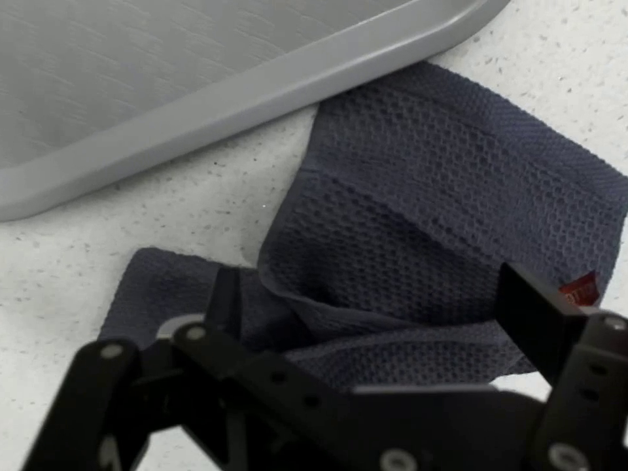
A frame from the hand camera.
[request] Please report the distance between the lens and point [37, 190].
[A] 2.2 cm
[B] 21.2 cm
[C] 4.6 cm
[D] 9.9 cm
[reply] B
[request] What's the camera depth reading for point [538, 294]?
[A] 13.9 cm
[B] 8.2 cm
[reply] A
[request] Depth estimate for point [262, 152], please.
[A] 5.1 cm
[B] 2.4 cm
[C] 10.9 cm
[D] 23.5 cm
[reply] D
